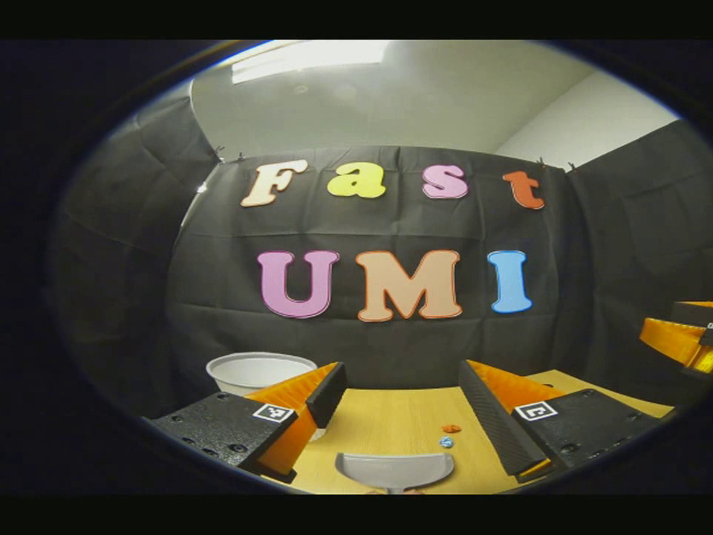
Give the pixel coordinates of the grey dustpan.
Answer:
(394, 472)

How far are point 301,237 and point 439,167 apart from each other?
2.460ft

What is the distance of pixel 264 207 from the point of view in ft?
3.312

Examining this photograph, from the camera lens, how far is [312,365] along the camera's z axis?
0.582m

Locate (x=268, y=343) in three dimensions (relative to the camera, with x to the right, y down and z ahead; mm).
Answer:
(-368, 339, 860)

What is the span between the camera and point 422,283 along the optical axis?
87.6 centimetres

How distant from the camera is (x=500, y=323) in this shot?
2.661ft

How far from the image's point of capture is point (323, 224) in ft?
3.169

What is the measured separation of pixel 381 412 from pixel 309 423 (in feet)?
2.307

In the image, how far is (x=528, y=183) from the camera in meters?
0.952

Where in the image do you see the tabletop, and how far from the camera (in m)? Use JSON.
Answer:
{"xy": [389, 420], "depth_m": 0.567}

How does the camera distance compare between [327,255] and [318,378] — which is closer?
[318,378]

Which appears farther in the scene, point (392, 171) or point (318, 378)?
point (392, 171)

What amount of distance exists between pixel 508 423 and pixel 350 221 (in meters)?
0.954

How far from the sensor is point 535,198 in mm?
930

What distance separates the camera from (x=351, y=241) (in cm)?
93.8

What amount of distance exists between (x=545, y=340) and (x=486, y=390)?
42.88 inches

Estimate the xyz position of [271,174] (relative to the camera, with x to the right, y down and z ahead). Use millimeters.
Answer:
(-457, -530, 1065)
